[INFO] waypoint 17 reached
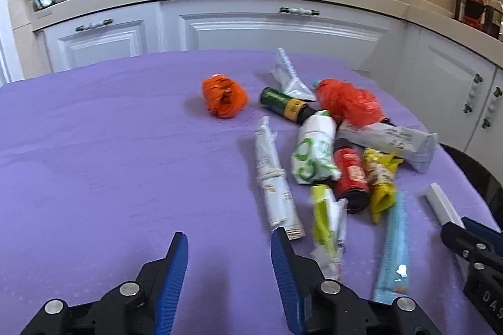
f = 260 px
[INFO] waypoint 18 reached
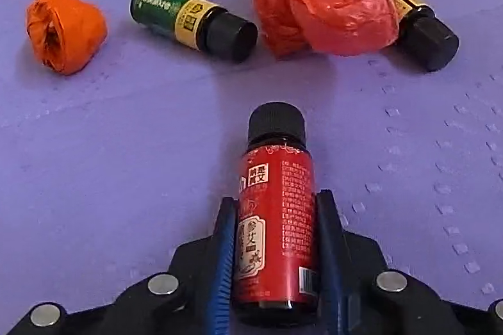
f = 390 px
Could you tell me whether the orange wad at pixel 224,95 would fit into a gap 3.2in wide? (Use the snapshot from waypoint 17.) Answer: yes
